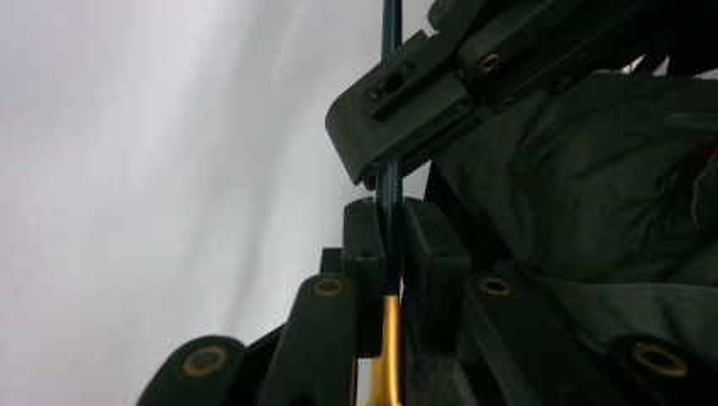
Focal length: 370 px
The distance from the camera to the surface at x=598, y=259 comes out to 10.3in.
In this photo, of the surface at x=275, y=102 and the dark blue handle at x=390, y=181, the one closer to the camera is the dark blue handle at x=390, y=181.
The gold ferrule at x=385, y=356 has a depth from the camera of 3.4in.
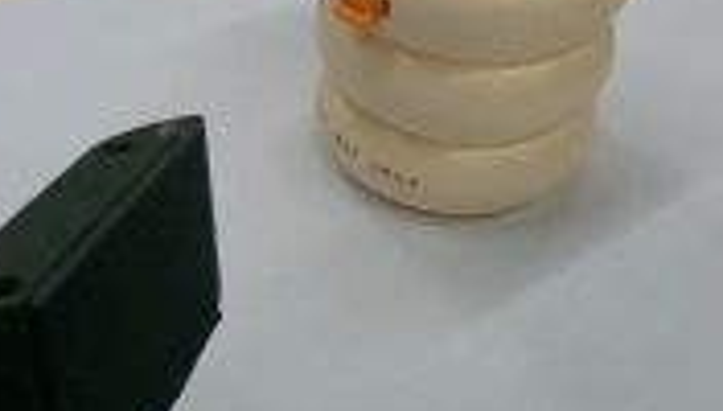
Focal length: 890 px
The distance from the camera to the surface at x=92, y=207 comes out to 3.1in.
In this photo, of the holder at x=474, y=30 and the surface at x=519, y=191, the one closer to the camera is the holder at x=474, y=30.
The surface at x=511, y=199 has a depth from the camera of 11.8in.
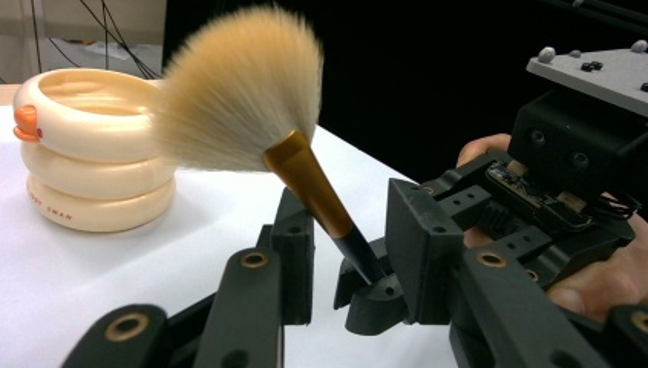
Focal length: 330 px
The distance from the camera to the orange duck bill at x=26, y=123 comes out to 7.8in.
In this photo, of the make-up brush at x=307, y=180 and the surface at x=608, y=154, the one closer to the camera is the make-up brush at x=307, y=180.
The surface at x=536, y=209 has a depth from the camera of 6.0in.
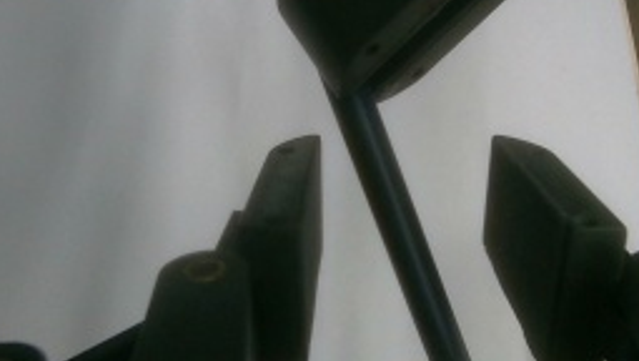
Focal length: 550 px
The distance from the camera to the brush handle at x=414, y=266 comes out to 3.5in.
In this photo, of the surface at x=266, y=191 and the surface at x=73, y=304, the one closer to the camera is the surface at x=266, y=191.
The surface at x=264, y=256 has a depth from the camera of 2.8in.
